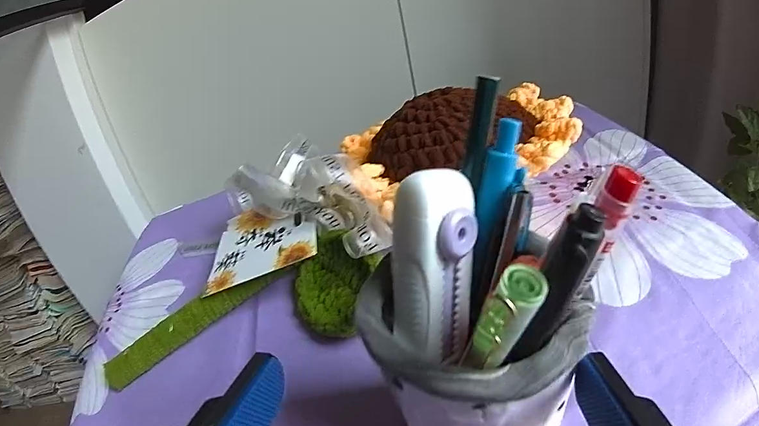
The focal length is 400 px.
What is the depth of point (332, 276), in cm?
25.3
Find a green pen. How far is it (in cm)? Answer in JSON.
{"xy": [523, 287], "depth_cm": 8.2}
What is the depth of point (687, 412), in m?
0.157
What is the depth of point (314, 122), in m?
0.598
